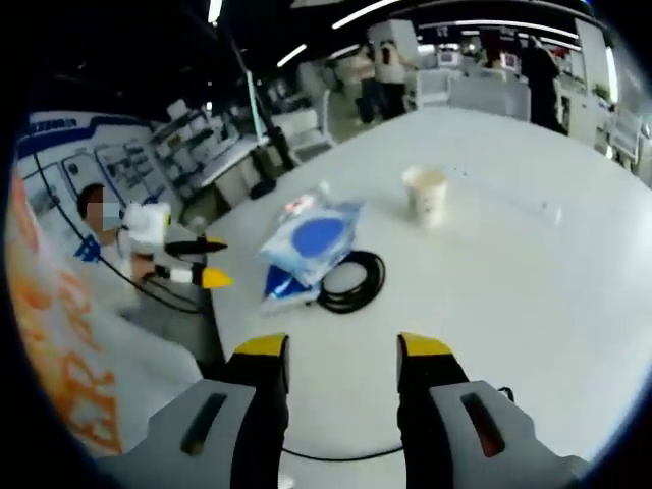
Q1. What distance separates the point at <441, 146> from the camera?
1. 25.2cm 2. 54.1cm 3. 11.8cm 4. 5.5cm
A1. 2. 54.1cm

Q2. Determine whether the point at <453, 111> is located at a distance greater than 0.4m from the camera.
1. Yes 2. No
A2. 1. Yes

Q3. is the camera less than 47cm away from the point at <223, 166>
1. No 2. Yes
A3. 1. No

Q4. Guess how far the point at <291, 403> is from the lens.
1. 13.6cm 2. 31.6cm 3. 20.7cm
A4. 3. 20.7cm

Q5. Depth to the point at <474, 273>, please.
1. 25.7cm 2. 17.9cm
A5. 1. 25.7cm

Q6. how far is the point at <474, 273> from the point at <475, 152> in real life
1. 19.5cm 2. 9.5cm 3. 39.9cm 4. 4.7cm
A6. 3. 39.9cm

